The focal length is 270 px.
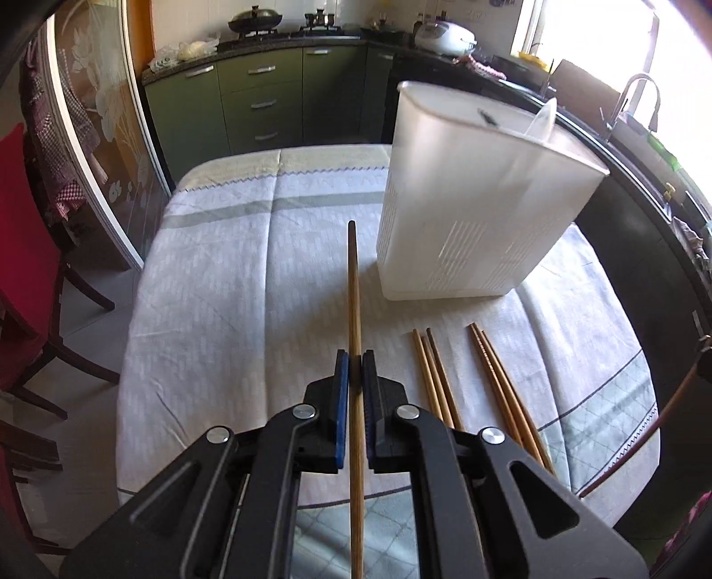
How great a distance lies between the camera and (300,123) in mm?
1445

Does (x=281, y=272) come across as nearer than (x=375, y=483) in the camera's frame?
No

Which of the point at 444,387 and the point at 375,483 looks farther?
the point at 444,387

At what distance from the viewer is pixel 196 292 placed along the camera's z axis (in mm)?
219

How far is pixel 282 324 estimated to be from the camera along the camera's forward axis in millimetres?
210

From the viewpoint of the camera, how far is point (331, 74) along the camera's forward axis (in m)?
1.229

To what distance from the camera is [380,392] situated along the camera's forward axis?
92mm

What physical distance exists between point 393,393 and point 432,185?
98mm

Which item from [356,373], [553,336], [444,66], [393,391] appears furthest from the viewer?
[444,66]

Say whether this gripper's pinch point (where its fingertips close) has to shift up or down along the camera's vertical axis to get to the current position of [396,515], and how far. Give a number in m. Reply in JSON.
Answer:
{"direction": "down", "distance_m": 0.116}

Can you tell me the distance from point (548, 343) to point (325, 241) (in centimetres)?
24.2

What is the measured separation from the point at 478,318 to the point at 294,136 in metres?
1.702

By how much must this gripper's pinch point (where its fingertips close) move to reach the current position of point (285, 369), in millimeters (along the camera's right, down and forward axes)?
(-49, 22, 60)

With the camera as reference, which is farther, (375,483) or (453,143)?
(375,483)

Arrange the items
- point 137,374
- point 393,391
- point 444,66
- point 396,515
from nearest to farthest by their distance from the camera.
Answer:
point 393,391
point 396,515
point 137,374
point 444,66

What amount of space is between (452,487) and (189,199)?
368mm

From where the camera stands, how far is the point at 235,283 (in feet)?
0.745

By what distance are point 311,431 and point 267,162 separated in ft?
1.172

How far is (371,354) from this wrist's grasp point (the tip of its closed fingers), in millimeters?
18

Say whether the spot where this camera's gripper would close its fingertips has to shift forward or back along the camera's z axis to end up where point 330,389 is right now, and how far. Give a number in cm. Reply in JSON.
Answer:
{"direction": "back", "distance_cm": 3.5}

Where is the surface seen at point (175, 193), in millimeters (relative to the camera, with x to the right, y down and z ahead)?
(-236, -130, 292)

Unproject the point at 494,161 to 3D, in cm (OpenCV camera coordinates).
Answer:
(6.8, -6.4, 11.0)

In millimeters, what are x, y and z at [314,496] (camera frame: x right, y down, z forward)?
(-26, 134, 142)

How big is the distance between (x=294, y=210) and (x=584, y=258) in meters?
0.400

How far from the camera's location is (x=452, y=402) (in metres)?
0.182

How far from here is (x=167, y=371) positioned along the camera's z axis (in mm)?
177

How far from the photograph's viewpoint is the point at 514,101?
0.643m
